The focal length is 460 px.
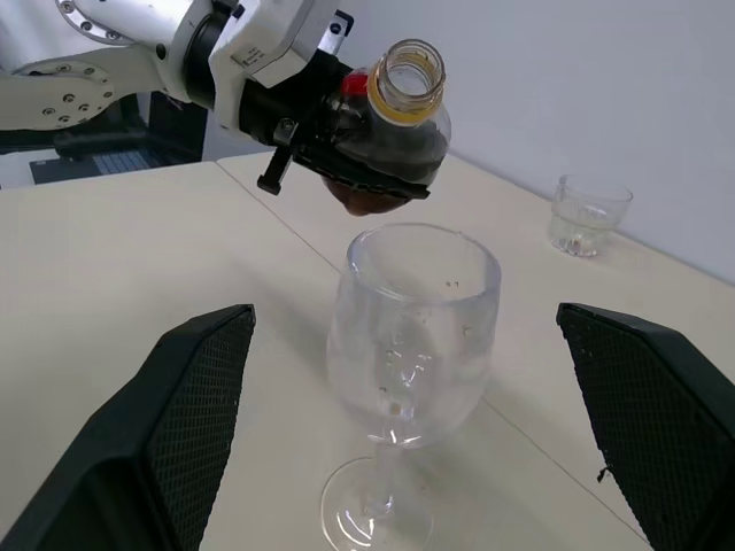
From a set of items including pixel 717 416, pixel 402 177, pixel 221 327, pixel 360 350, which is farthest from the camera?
pixel 402 177

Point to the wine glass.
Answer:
[411,346]

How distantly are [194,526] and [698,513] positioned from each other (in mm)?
72

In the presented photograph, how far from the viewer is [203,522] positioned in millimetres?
74

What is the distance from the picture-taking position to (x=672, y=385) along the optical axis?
0.222 feet

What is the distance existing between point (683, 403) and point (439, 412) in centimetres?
11.7

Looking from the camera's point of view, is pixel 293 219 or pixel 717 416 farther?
pixel 293 219

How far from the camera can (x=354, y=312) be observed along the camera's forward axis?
167mm

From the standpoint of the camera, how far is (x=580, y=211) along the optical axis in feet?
1.75

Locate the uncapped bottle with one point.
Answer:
[392, 131]

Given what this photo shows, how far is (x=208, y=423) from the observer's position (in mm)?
76

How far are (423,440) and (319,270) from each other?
295 millimetres

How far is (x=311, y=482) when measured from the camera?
27.5cm

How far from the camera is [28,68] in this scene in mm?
206

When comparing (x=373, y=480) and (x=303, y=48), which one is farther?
(x=373, y=480)

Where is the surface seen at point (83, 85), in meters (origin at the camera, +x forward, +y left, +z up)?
(0.226, 0.137, 0.094)

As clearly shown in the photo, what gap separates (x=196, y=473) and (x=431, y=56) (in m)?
0.17

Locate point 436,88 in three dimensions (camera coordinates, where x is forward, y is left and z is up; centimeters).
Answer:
(18.1, -3.0, 7.4)

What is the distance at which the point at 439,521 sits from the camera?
0.26 meters
